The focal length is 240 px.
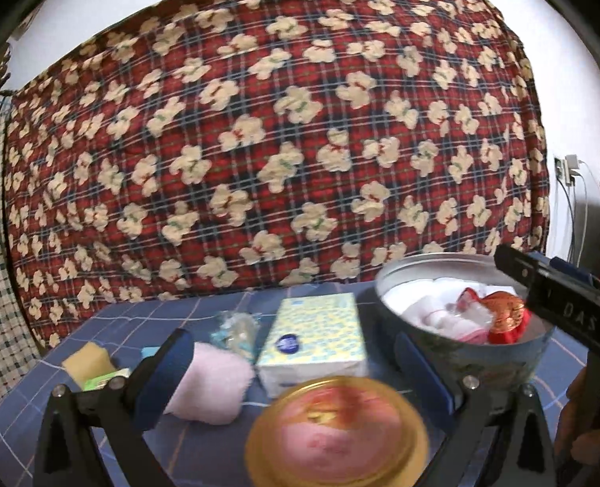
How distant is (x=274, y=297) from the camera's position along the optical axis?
427 mm

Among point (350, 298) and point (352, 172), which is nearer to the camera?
point (350, 298)

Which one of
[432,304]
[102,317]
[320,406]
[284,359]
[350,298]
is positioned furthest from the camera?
[102,317]

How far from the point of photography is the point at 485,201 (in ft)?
1.444

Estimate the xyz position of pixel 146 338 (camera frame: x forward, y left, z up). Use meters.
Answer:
(0.312, 0.247, -0.149)

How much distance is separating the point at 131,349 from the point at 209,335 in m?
0.135

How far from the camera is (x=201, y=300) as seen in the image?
43.7 centimetres

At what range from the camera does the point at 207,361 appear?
17.2 centimetres

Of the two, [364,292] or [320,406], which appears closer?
[320,406]

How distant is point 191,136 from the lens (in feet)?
1.205

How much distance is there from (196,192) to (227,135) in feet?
0.370

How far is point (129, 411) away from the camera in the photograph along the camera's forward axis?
0.161 feet

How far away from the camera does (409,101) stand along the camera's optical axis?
38.5 centimetres

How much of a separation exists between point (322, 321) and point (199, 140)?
1.160ft

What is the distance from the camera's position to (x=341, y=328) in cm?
22.2

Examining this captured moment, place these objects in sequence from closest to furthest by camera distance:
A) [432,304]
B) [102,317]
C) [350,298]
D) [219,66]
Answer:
[432,304]
[350,298]
[219,66]
[102,317]

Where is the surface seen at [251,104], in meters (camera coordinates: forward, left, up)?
(0.360, 0.080, 0.239)

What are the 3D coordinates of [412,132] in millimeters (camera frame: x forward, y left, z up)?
(398, -216, 219)

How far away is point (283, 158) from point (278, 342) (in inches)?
11.57

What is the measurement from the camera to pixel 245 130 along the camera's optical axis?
372mm

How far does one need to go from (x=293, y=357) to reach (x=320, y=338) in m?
0.032

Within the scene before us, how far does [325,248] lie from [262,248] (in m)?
0.115

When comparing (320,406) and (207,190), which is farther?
(207,190)
